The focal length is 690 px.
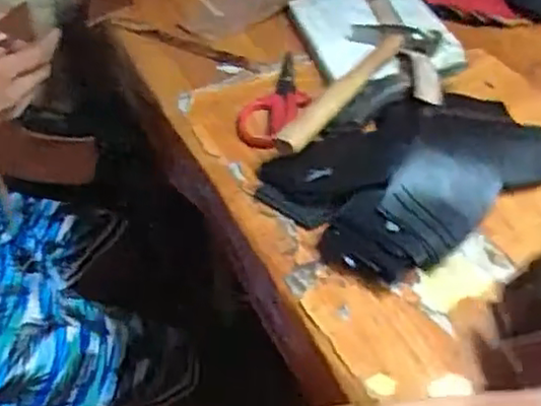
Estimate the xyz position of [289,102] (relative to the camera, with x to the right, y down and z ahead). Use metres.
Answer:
(0.020, -0.103, 0.707)

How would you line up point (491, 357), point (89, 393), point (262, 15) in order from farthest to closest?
1. point (262, 15)
2. point (89, 393)
3. point (491, 357)

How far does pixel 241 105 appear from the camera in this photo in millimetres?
732

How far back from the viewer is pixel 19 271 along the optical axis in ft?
2.872

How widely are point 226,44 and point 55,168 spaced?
27.9cm

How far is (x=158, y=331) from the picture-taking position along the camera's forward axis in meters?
0.873

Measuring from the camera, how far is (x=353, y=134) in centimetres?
64.4

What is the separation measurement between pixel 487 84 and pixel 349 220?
0.867ft

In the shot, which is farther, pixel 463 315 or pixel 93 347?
pixel 93 347

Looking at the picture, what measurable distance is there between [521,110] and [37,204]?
69.3 cm

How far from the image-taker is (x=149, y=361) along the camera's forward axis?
0.854 metres

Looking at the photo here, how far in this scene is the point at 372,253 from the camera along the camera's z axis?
0.524m

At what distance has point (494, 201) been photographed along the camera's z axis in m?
0.569

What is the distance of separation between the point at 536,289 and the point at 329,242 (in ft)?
0.584

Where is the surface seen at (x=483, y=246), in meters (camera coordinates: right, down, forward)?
(0.166, 0.034, 0.540)

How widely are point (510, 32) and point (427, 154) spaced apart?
0.333 metres

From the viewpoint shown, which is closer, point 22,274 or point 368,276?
point 368,276

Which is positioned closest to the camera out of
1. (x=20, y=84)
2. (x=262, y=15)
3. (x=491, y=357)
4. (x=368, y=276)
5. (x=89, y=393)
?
(x=491, y=357)

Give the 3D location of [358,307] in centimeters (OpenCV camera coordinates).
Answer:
(6.4, 7.5, 50.1)

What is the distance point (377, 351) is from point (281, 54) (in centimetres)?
43.6

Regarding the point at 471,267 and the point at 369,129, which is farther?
the point at 369,129

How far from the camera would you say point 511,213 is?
0.561 m

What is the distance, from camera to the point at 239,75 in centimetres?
77.4
